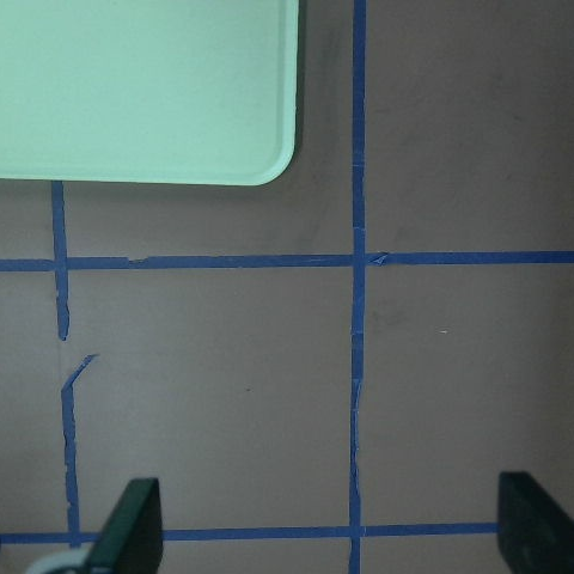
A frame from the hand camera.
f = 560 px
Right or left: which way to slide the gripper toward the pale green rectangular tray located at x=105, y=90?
Left

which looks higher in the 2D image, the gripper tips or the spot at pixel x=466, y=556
The gripper tips

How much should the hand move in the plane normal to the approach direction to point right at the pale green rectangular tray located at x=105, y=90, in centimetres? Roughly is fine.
15 cm to the left; 18 cm up

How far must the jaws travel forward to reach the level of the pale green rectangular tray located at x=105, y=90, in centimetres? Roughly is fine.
29 cm

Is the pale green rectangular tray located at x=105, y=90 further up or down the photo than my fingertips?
Up

